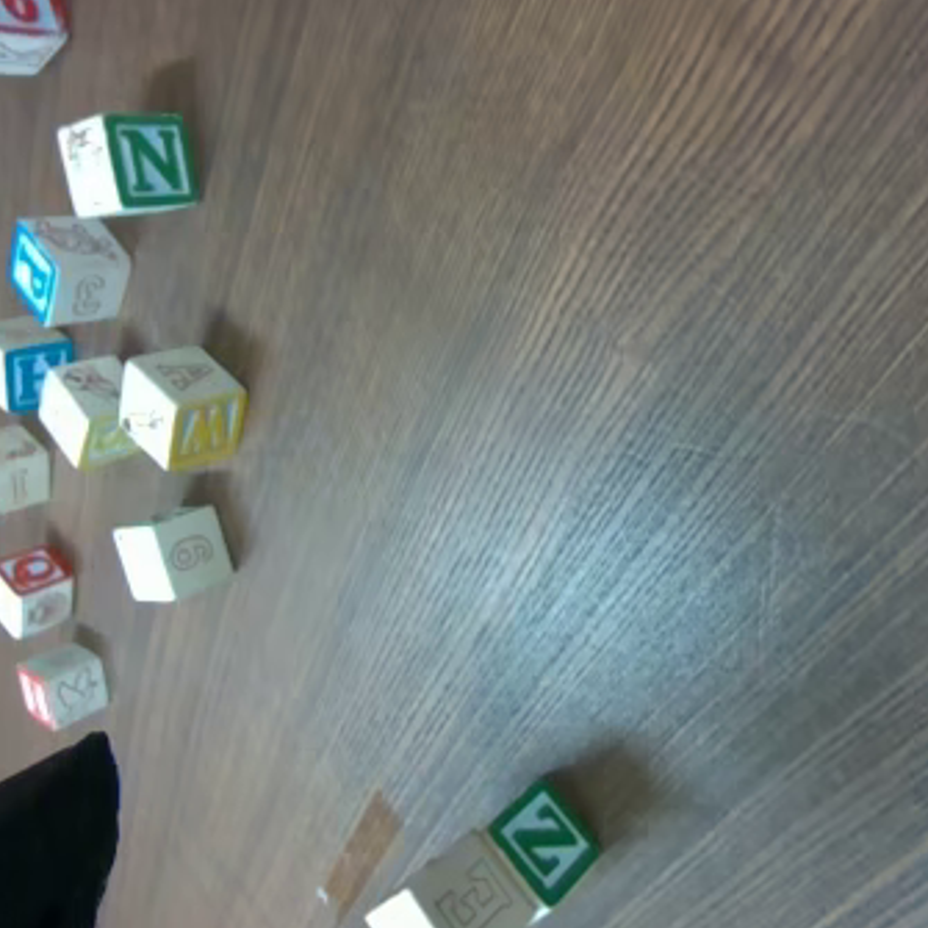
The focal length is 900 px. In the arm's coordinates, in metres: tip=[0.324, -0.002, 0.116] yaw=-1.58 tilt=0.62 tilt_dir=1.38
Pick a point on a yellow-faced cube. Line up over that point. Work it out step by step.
Yellow-faced cube: at (181, 391)
Going straight down, the gripper lands at: (895, 475)
Gap right in the picture ≈ -0.231 m
Gap up in the picture ≈ -0.011 m, ignoring height (the point only appears above the landing spot because of the viewpoint)
Picture right, in the arm's axes = (cos(yaw), sin(yaw)) = (cos(-1.58), sin(-1.58)) = (-0.009, -1.000)
Picture up, in the arm's axes = (-sin(yaw), cos(yaw)) = (1.000, -0.009)
Move = gap right × picture right + gap up × picture up = -0.231 × (-0.009, -1.000) + (-0.011) × (1.000, -0.009) = (-0.009, 0.231) m
New position = tip + move = (0.324, -0.002) + (-0.009, 0.231) = (0.315, 0.229) m
Length of the move = √((-0.009)² + 0.231²) = 0.231 m
Lined up to begin with (within 0.02 m)? 0.231 ≥ 0.02, so no
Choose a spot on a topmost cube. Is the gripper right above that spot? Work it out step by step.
Topmost cube: at (1, 18)
Going straight down, the gripper lands at: (895, 475)
Gap right in the picture ≈ -0.316 m
Gap up in the picture ≈ 0.112 m
Picture right, in the arm's axes = (cos(yaw), sin(yaw)) = (cos(-1.58), sin(-1.58)) = (-0.009, -1.000)
Picture up, in the arm's axes = (-sin(yaw), cos(yaw)) = (1.000, -0.009)
Move = gap right × picture right + gap up × picture up = -0.316 × (-0.009, -1.000) + 0.112 × (1.000, -0.009) = (0.115, 0.315) m
New position = tip + move = (0.324, -0.002) + (0.115, 0.315) = (0.439, 0.313) m
Length of the move = √(0.115² + 0.315²) = 0.335 m
Lined up (within 0.02 m)? 0.335 ≥ 0.02, so no
